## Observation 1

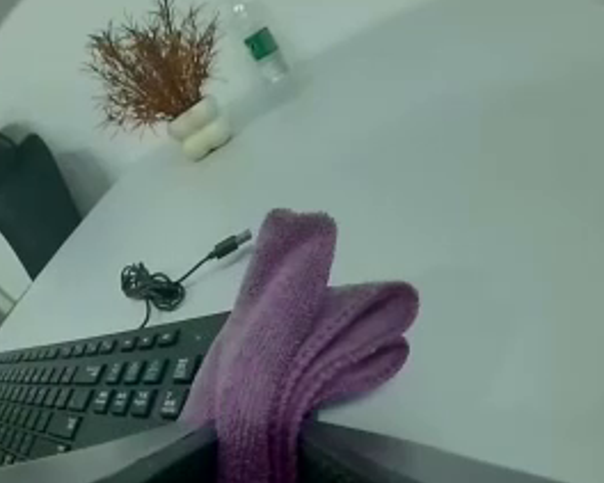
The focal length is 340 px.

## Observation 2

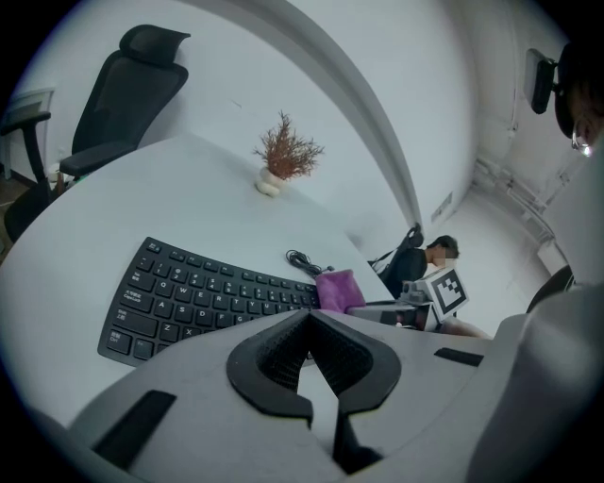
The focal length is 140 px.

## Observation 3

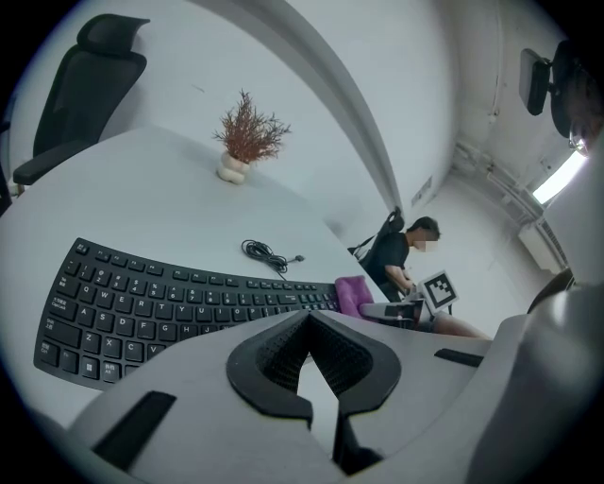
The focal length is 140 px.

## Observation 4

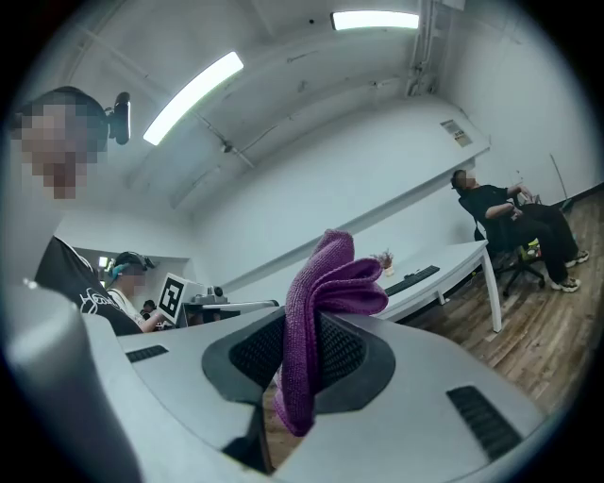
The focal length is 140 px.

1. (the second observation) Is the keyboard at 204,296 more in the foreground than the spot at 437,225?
yes
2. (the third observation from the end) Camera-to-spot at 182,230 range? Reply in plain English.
171 mm from the camera.
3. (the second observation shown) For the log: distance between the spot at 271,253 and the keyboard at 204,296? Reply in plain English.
166 mm or so.
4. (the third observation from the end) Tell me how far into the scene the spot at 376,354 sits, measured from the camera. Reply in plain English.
It's 48 mm away.
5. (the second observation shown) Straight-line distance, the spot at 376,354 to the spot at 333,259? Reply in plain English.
My estimate is 418 mm.
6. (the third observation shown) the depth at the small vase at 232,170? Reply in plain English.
404 mm from the camera.
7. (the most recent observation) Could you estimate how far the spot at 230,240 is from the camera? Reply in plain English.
Roughly 2189 mm from the viewpoint.
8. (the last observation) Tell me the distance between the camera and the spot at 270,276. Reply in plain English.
It's about 2044 mm away.
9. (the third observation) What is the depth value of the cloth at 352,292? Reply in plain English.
Estimated at 300 mm.
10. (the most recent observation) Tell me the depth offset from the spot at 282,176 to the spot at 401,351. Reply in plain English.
About -2061 mm.
